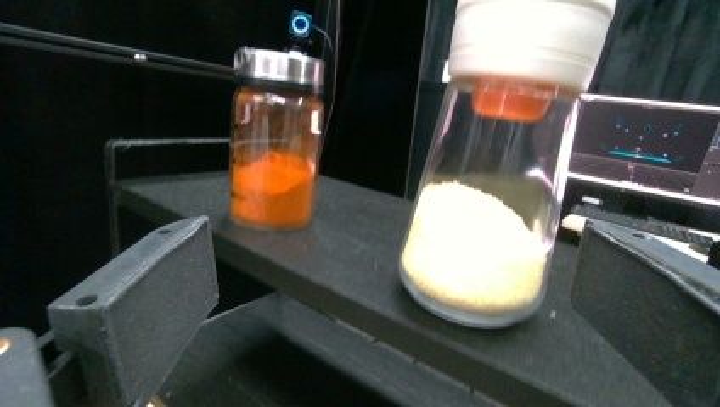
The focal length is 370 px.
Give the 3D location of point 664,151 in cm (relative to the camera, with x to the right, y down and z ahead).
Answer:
(141.5, -23.9, 169.8)

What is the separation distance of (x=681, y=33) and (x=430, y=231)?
8.019 feet

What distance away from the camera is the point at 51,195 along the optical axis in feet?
2.86

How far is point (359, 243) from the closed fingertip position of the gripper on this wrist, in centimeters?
11.2

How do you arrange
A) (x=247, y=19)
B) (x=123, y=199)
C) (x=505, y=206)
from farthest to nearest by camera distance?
(x=247, y=19)
(x=123, y=199)
(x=505, y=206)

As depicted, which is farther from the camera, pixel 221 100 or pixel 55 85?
pixel 221 100

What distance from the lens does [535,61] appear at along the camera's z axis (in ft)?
0.41

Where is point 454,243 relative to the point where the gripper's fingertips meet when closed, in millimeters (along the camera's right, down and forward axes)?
(28, 9, 31)

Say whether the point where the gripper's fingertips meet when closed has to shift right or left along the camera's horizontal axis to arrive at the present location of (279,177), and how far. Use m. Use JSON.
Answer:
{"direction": "left", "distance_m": 0.056}

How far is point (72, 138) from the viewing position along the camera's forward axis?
2.849ft

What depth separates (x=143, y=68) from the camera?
3.046ft

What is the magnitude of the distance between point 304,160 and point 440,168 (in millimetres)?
97

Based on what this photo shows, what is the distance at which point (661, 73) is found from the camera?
187.4 centimetres

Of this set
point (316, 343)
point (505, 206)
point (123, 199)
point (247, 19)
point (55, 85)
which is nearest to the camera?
point (505, 206)

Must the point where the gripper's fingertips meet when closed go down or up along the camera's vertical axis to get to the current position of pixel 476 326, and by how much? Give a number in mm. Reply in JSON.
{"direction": "down", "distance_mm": 43}

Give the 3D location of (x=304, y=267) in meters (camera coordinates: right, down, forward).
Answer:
(-0.027, 0.031, 0.181)

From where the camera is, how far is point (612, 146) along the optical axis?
181.6cm

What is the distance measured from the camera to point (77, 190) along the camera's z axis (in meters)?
0.91

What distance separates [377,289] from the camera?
17.0cm

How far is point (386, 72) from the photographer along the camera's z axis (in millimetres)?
1251

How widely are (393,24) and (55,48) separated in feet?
2.95

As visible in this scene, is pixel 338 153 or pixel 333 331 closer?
pixel 333 331

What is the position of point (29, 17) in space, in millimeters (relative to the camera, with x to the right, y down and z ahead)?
(-676, -381, 755)

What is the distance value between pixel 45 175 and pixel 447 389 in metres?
0.99

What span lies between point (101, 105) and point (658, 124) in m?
2.18

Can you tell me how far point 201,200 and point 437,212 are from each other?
0.585 feet

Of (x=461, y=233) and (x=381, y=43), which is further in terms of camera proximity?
(x=381, y=43)
